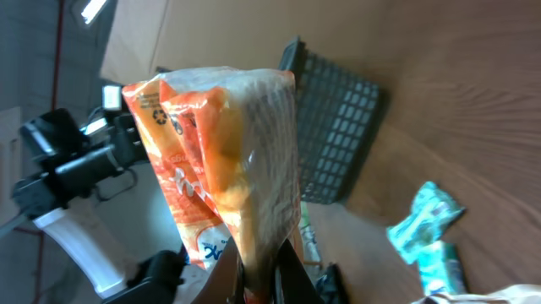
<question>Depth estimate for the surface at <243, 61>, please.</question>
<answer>37.6 in</answer>
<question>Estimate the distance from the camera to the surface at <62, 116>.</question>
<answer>17.8 in</answer>
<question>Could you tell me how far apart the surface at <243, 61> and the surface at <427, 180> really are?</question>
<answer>27.5 in</answer>
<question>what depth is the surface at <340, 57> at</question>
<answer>38.7 in</answer>
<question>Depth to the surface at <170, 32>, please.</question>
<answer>35.6 in</answer>
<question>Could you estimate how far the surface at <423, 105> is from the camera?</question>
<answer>22.1 in</answer>
